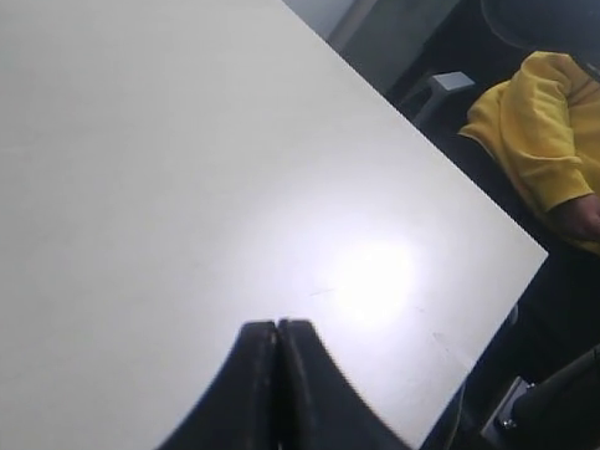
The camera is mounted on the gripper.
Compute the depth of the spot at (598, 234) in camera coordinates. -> 44.8 in
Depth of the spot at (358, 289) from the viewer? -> 22.2 in
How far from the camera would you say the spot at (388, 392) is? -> 19.3 in
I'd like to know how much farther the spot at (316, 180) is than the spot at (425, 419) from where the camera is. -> 6.6 in
